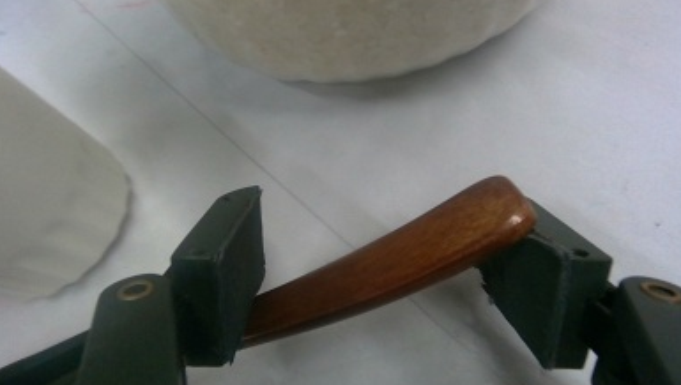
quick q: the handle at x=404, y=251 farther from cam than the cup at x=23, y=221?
no
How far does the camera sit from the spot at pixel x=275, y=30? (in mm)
about 108 mm
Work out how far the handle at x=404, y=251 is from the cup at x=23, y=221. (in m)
about 0.103 m
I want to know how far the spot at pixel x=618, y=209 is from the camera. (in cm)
about 11.0 cm
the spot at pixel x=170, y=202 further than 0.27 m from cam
no
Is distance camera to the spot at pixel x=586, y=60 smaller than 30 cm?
yes
